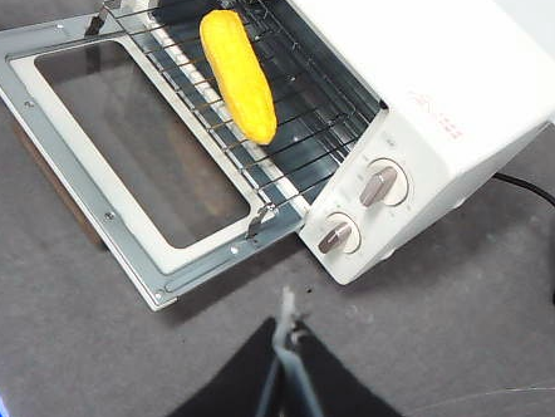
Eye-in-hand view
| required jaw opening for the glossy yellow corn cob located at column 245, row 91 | 3.8 centimetres |
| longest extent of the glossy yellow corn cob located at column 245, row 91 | 12.9 centimetres |
